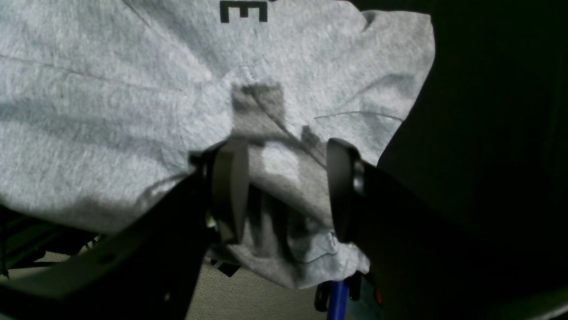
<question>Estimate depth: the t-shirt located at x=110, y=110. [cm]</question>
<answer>about 14.8 centimetres</answer>
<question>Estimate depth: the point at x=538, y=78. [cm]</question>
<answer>about 29.9 centimetres</answer>
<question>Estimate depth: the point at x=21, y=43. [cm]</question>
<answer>about 14.6 centimetres</answer>
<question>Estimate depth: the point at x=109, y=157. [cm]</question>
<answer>about 15.7 centimetres</answer>
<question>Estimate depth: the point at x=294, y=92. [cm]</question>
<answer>about 17.8 centimetres</answer>
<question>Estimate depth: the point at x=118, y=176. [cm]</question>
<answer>about 15.6 centimetres</answer>
